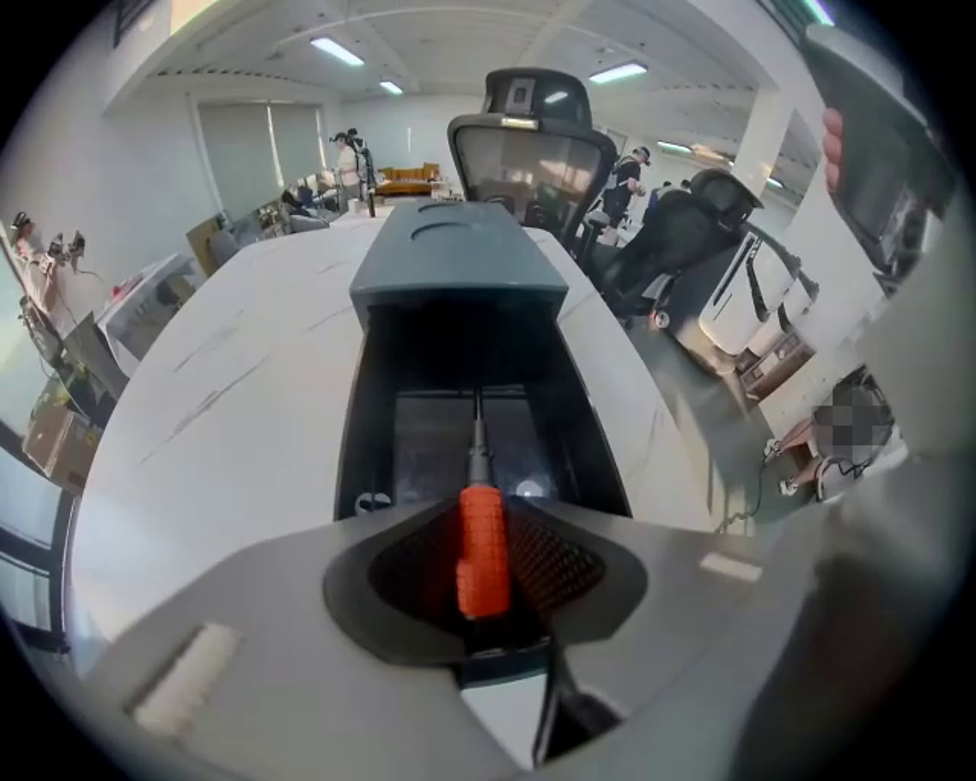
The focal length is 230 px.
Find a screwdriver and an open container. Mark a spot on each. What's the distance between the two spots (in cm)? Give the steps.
Screwdriver: at (482, 548), depth: about 8.9 cm
Open container: at (375, 411), depth: about 13.6 cm
Offset in the image plane: about 8.7 cm
Depth offset = 13.6 - 8.9 = 4.7 cm
Distance = sqrt(offset in the image plane^2 + depth offset^2) = sqrt(8.7^2 + 4.7^2) = 9.9 cm
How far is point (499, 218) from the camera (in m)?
0.230
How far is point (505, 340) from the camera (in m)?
0.171
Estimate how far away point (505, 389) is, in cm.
19.3
